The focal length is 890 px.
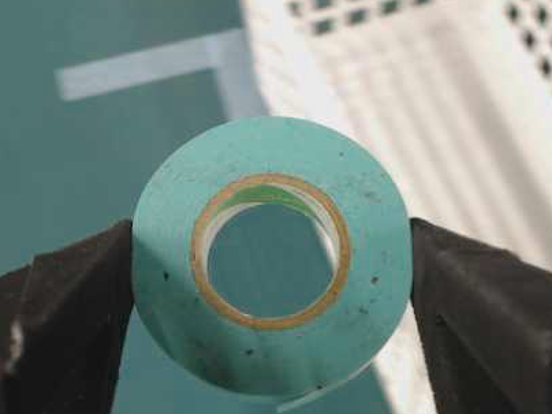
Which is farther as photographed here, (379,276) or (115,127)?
(115,127)

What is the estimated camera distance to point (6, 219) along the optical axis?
37.0cm

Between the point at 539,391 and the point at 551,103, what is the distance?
0.30 m

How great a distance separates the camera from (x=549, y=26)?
365mm

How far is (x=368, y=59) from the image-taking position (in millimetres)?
403

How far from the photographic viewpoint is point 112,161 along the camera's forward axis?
15.05 inches

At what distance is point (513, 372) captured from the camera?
0.11 m

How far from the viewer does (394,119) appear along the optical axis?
1.273ft

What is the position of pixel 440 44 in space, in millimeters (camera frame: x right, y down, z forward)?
(75, -74, 406)

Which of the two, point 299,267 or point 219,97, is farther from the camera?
point 219,97

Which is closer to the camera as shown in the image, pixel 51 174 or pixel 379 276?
pixel 379 276

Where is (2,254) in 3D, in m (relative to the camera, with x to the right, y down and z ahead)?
(-0.113, 0.020, 0.362)

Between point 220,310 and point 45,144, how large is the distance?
0.25 meters

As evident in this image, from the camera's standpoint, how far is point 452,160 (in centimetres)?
37.8

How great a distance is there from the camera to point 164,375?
33.8cm

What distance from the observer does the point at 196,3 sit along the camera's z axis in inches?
16.64

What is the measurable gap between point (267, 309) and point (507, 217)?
106 millimetres

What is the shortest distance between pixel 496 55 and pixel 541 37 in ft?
0.10

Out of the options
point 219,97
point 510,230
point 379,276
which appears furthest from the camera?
point 219,97

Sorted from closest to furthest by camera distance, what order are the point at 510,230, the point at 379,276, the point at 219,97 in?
the point at 379,276 < the point at 510,230 < the point at 219,97

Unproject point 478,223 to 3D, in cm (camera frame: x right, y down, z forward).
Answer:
(8.3, 0.7, 36.4)

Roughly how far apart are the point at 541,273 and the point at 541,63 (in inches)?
10.82

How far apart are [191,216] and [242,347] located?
0.084 ft
